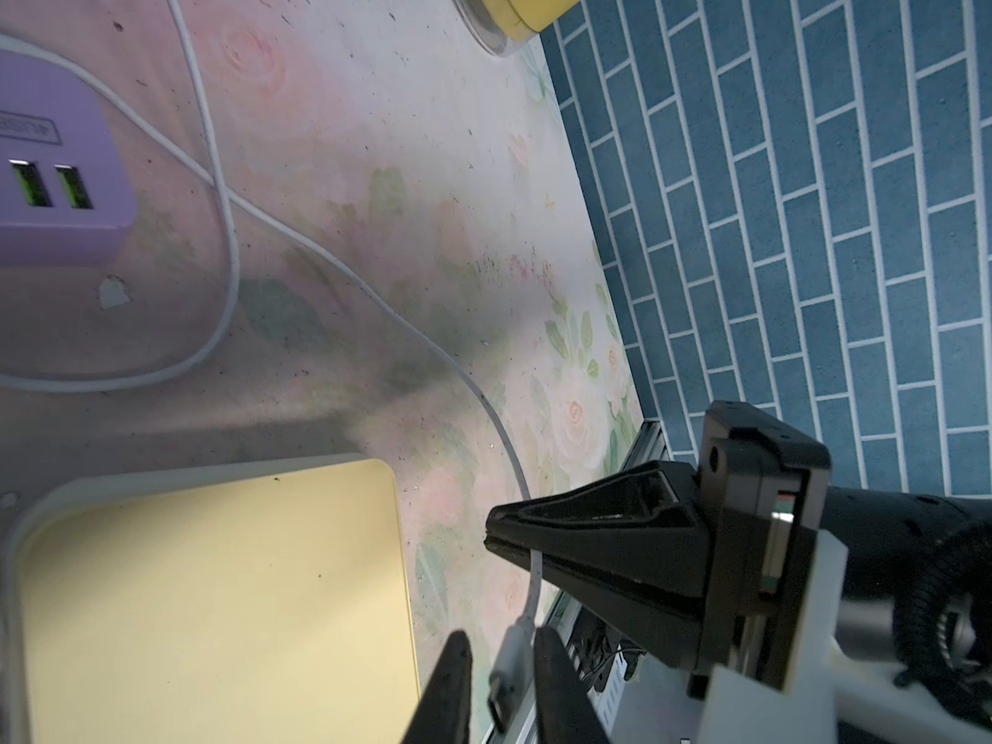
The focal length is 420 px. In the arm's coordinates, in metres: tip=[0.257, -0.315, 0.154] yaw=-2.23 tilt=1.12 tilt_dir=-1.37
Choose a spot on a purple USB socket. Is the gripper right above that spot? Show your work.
Purple USB socket: pixel (18, 179)
Where the gripper would land: (274, 594)
Offset right in the picture: about -0.088 m
Offset up in the picture: about 0.115 m
Picture right, in the arm's axes = (cos(yaw), sin(yaw)) = (cos(-2.23), sin(-2.23)) = (-0.612, -0.790)
Picture up, in the arm's axes = (-sin(yaw), cos(yaw)) = (0.790, -0.612)
Move = offset right * picture right + offset up * picture up = -0.088 * (-0.612, -0.790) + 0.115 * (0.790, -0.612) = (0.145, -0.001) m
New position = tip + move = (0.257, -0.315) + (0.145, -0.001) = (0.402, -0.316) m
Distance to move = sqrt(0.145^2 + (-0.001)^2) = 0.145 m
Lined up (within 0.02 m)? 0.145 >= 0.02, so no
